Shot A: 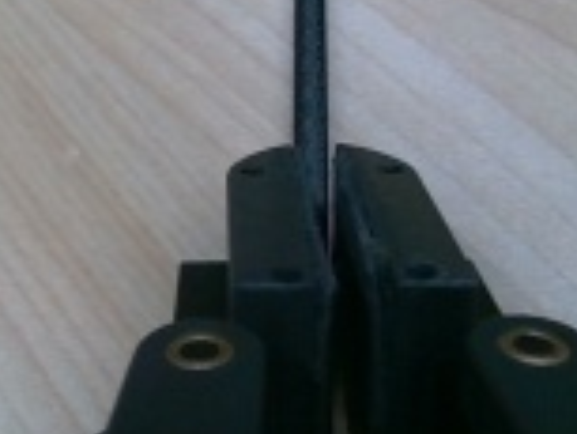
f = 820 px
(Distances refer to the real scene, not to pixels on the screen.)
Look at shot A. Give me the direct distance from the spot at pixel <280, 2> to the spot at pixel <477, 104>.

Roughly 3.5 cm.

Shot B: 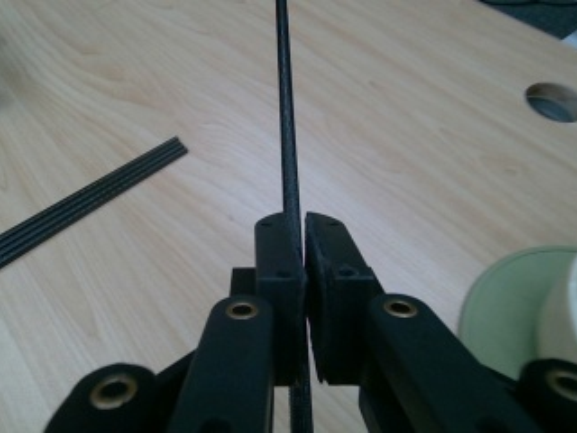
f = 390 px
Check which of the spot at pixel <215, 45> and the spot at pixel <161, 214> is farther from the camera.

Looks like the spot at pixel <215, 45>.

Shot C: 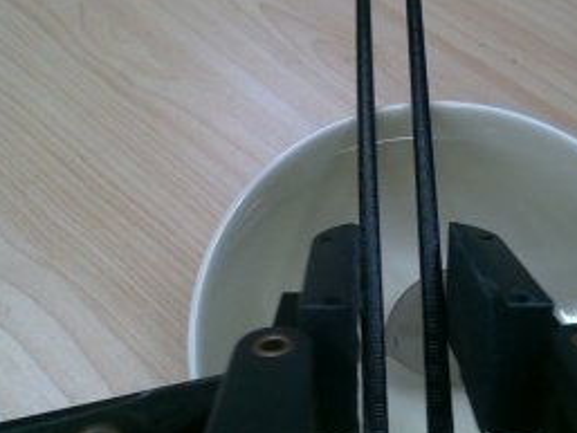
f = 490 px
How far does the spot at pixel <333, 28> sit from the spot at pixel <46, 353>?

19.0 cm

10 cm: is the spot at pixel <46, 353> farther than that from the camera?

Yes

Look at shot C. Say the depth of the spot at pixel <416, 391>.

Estimated at 16.1 cm.

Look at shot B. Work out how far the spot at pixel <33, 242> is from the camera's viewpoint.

25.2 cm, roughly.

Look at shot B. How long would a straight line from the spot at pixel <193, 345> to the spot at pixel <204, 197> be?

Around 10.5 cm, point to point.

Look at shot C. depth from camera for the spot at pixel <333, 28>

The camera is 24.6 cm from the spot at pixel <333, 28>.

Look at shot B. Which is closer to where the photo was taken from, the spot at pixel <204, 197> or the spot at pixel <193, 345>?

Going with the spot at pixel <193, 345>.

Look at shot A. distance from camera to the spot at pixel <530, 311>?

Roughly 11.2 cm.

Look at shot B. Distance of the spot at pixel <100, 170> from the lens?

Depth: 29.0 cm.

